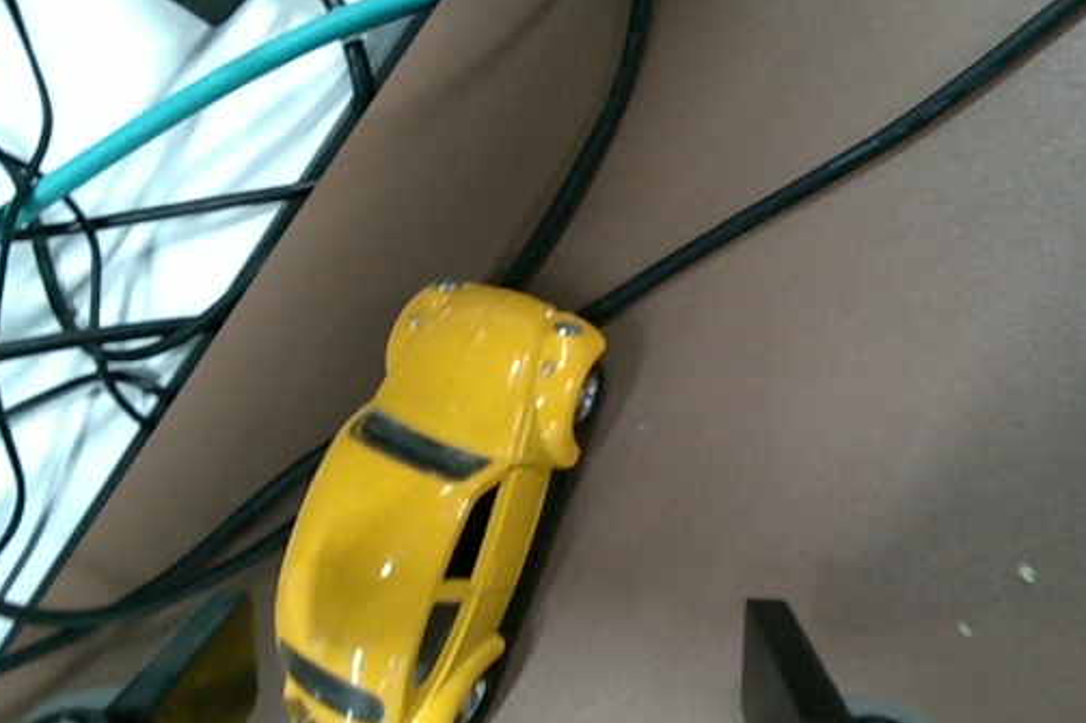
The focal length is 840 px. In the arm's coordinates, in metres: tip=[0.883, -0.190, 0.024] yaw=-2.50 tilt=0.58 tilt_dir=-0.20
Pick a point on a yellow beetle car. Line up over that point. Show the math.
Yellow beetle car: at (435, 501)
Going straight down, the gripper lands at: (558, 610)
Gap right in the image ≈ -0.008 m
Gap up in the image ≈ 0.021 m
Image right, in the arm's axes = (cos(yaw), sin(yaw)) = (cos(-2.50), sin(-2.50)) = (-0.801, -0.598)
Image up, in the arm's axes = (-sin(yaw), cos(yaw)) = (0.598, -0.801)
Move = gap right × image right + gap up × image up = -0.008 × (-0.801, -0.598) + 0.021 × (0.598, -0.801) = (0.019, -0.012) m
New position = tip + move = (0.883, -0.190) + (0.019, -0.012) = (0.902, -0.202) m
Distance to move = √(0.019² + (-0.012)²) = 0.022 m
Already lined up (within 0.02 m)? 0.022 ≥ 0.02, so no
